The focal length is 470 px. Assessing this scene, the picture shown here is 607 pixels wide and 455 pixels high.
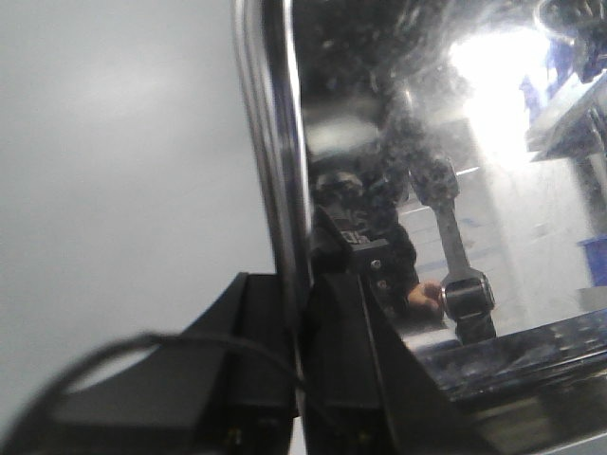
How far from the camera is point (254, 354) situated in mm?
81

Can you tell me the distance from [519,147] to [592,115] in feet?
0.153

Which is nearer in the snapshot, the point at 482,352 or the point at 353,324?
the point at 353,324

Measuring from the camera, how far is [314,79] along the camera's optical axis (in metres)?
0.226

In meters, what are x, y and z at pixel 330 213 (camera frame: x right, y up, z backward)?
(0.020, -0.004, -0.238)

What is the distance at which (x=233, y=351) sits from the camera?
80 mm

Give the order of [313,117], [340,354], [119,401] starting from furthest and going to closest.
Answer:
[313,117] → [340,354] → [119,401]

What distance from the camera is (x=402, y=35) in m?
0.230

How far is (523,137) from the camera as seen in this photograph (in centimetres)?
24.6

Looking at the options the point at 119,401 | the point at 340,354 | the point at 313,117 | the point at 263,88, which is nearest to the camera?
the point at 119,401

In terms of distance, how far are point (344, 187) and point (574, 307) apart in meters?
0.146

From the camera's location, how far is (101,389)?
0.213ft

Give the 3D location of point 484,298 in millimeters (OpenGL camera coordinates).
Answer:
(102, -49, -249)

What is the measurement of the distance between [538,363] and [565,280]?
0.159 ft

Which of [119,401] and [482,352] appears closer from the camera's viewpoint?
[119,401]

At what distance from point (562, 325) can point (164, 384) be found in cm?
25.7

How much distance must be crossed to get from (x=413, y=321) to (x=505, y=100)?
12.4 centimetres

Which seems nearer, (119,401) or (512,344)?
(119,401)

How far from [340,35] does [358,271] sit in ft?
0.379

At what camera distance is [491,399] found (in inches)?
10.00

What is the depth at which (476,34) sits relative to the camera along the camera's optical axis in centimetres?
23.9

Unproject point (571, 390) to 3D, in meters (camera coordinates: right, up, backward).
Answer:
(0.152, -0.100, -0.255)

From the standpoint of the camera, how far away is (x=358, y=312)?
0.322ft
